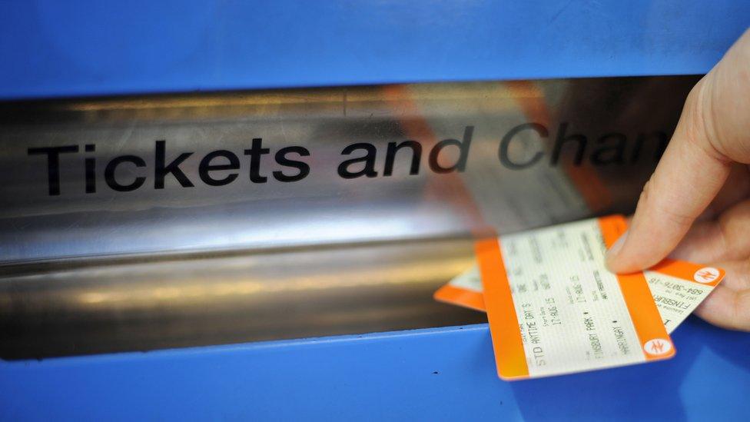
What length does the orange and white ticket at (661,280) have? Report lengths in cm. Number only. 9.2
